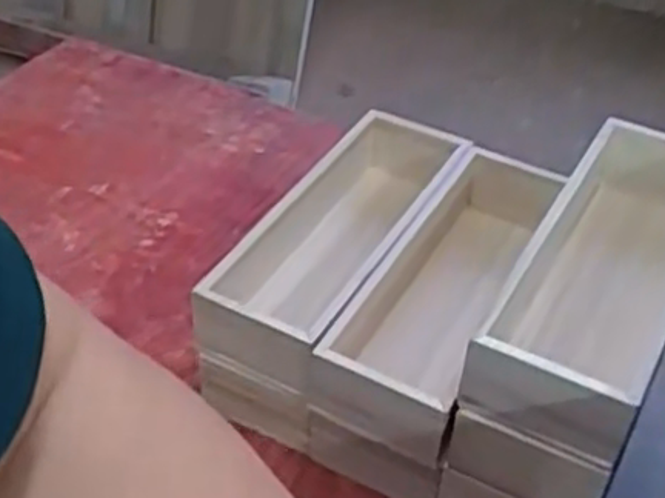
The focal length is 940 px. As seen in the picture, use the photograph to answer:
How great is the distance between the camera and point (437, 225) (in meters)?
0.78

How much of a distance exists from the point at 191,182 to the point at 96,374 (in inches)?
27.71

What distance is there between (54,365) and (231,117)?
0.80 metres

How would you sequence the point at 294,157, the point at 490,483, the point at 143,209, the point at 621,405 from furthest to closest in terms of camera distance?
the point at 294,157 > the point at 143,209 > the point at 490,483 > the point at 621,405

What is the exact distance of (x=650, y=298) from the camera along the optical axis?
0.63 m

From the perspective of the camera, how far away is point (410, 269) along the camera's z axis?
2.483ft

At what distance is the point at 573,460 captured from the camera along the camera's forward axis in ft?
1.88

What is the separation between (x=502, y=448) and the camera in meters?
0.60

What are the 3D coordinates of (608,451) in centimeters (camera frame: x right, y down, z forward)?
(16.3, 12.0, 55.6)

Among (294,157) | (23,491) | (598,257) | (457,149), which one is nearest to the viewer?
(23,491)

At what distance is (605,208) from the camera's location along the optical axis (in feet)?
2.47

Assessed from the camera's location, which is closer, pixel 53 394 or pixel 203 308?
pixel 53 394

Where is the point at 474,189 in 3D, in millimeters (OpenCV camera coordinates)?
(124, -52, 818)

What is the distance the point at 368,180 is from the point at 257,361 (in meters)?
0.25

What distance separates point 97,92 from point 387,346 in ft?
1.89

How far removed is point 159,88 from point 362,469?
2.046 ft

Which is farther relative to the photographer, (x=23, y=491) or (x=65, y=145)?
(x=65, y=145)

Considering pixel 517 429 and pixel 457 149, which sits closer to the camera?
pixel 517 429

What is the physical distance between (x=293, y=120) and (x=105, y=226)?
0.25 meters

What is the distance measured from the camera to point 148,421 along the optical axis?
282mm

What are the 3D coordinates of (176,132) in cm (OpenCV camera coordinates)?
(-17.8, -13.3, 106.6)

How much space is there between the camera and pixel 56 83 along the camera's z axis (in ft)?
3.67

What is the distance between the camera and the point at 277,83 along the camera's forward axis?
1.78 metres
